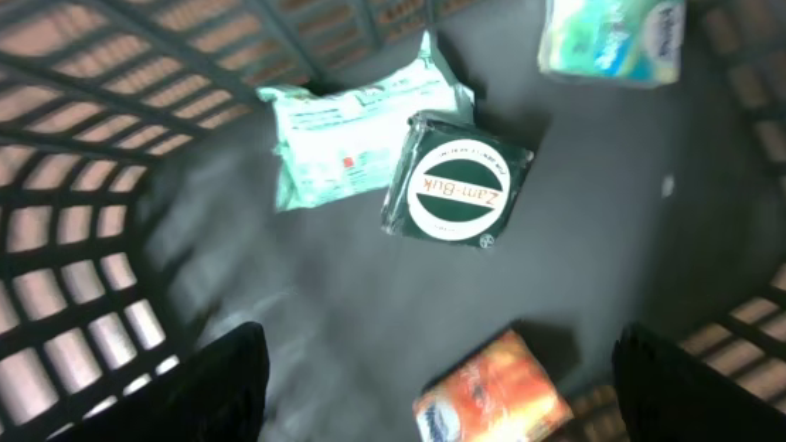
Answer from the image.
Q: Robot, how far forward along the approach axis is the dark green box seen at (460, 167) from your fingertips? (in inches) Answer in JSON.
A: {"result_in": 5.5}
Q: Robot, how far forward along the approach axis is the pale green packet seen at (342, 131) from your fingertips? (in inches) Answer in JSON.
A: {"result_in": 6.0}
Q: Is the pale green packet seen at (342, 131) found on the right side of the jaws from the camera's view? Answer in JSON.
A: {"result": false}
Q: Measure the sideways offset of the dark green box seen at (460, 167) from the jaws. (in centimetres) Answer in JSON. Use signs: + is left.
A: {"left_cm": -1.2}
